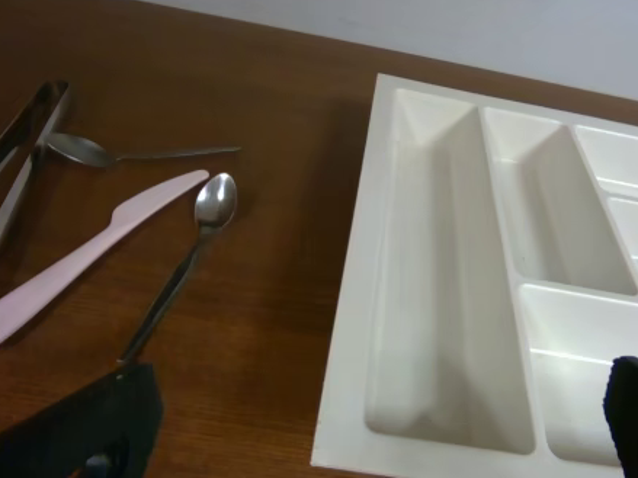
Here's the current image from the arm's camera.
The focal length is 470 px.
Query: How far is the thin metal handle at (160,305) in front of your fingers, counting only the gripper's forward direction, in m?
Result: approximately 0.142 meters
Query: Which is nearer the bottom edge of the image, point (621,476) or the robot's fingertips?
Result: point (621,476)
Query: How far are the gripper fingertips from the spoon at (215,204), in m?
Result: approximately 0.243 meters
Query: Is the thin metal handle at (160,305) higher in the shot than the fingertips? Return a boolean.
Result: true
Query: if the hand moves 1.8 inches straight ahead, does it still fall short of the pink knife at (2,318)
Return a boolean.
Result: true
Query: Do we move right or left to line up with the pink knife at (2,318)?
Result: left
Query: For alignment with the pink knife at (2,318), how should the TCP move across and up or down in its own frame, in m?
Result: left: 0.190 meters and down: 0.075 meters
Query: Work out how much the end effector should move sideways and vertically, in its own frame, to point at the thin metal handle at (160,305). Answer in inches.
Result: left: 4.9 inches and down: 3.4 inches
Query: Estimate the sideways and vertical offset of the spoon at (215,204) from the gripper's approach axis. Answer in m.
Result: left: 0.111 meters and down: 0.055 meters
